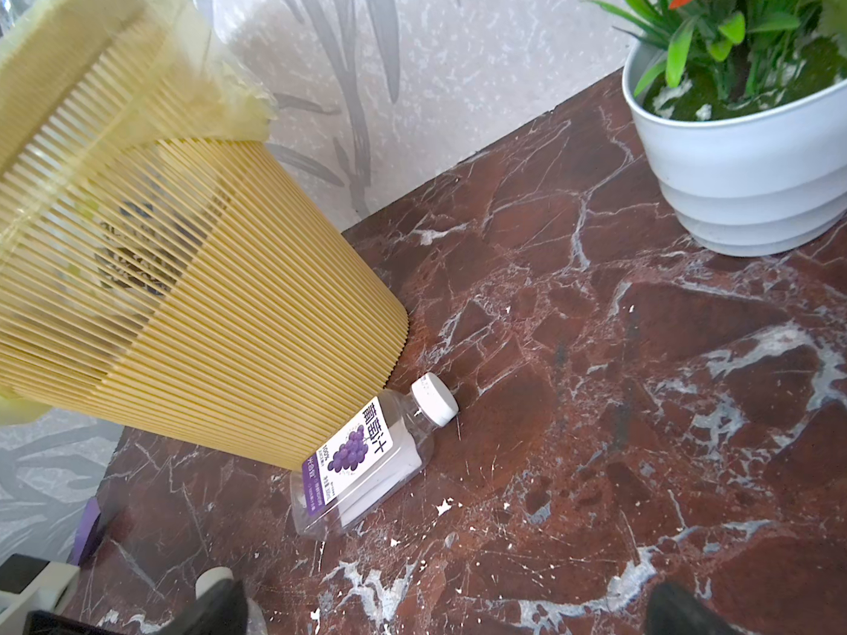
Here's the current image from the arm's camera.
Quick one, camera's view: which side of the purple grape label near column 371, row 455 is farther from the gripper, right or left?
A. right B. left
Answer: B
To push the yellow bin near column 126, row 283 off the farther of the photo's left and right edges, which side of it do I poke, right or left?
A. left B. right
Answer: A
